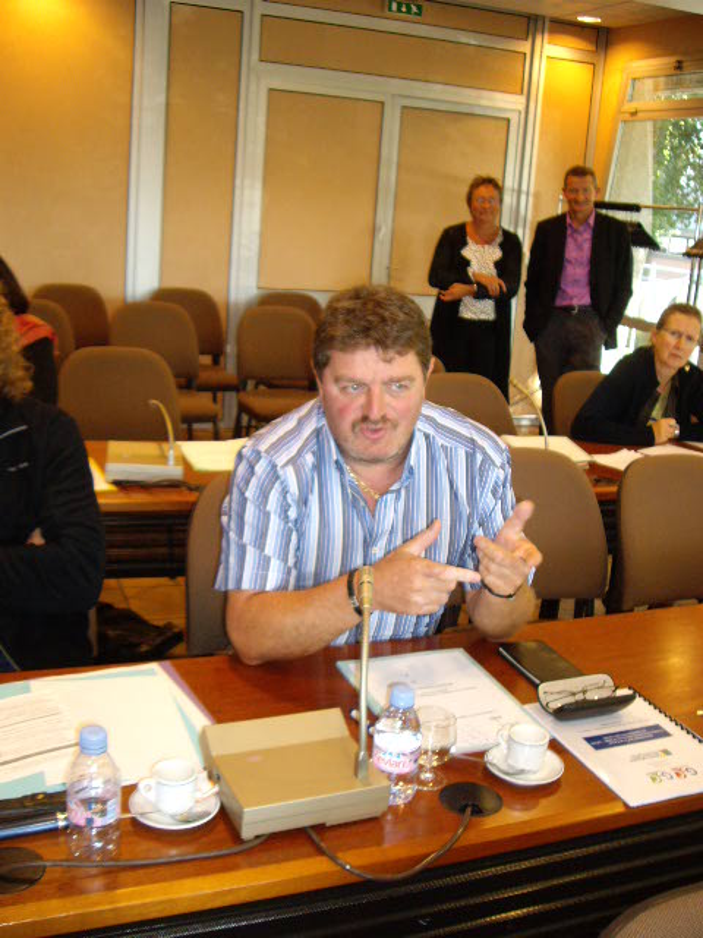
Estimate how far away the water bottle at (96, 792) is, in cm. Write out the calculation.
Endpoints: (92, 724), (92, 859)
Physical size ≈ 15.7 cm
Size in the image = 859 - 724 = 135 px
Focal length ≈ 1030 px
Distance = focal length * physical size / size in the image = 1030 * 15.7 / 135 = 119.8 cm
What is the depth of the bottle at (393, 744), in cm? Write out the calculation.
Endpoints: (397, 682), (397, 806)
Physical size ≈ 15.4 cm
Size in the image = 806 - 682 = 124 px
Distance = focal length * physical size / size in the image = 1030 * 15.4 / 124 = 127.9 cm
